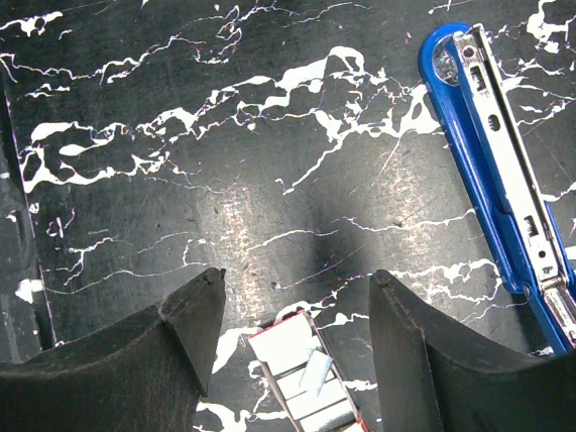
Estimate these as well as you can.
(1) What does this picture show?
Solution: A gripper's two dark fingers reach over a black surface with white marble-like veins, with a blue and metal stapler at the right and a small box holding pale blocks between the fingers.
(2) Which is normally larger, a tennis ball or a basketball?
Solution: A basketball is normally larger than a tennis ball.
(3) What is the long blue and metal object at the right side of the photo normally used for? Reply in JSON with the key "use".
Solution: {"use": "fastening sheets of paper together with staples"}
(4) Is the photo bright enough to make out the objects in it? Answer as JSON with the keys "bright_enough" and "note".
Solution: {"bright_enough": true, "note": "The objects and the pattern of the surface are easy to make out."}
(5) How far is the surface at (139, 169) from me, looking through this camera, in cm?
Solution: 26.7 centimeters.
(6) Say the depth of the blue stapler at pixel (503, 172). [cm]
Solution: 21.3 centimeters.
